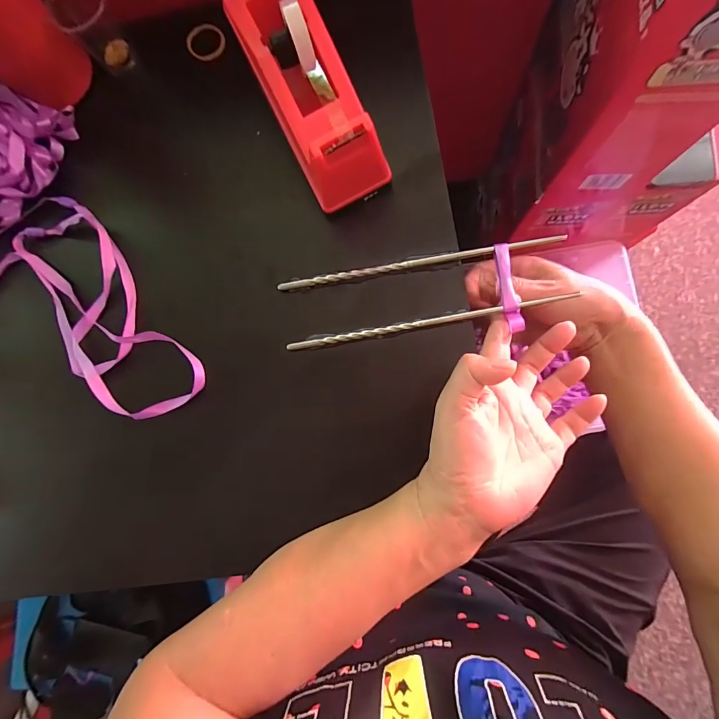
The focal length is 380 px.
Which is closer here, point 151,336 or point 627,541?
point 151,336

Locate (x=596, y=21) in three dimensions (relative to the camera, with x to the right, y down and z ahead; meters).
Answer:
(0.207, -0.296, 0.332)

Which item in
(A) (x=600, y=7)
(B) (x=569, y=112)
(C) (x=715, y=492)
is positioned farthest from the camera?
(B) (x=569, y=112)

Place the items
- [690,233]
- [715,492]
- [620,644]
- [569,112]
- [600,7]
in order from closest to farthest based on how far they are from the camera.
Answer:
[715,492] → [600,7] → [569,112] → [620,644] → [690,233]

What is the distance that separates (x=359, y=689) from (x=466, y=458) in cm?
15.3

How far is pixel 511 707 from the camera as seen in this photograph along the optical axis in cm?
20.2

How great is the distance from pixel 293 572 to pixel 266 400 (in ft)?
0.796

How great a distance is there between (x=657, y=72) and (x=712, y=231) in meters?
1.053

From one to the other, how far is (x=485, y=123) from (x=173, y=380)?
0.504 meters

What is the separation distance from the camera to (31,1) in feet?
0.994

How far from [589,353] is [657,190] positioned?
12.07 inches

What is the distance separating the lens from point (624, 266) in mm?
623

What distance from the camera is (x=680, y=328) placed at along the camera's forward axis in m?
0.995

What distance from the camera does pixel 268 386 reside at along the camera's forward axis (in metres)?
0.472

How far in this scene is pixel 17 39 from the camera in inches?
11.96

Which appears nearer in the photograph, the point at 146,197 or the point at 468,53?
the point at 146,197

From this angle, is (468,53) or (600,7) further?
(468,53)

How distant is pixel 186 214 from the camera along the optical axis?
16.58 inches

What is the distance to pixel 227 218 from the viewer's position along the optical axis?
1.474 ft

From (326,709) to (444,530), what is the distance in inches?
4.78

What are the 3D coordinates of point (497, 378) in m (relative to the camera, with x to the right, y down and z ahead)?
(0.082, 0.011, 0.226)

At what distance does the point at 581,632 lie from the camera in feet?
1.385

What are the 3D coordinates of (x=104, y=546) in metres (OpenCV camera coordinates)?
(-0.329, 0.242, 0.490)
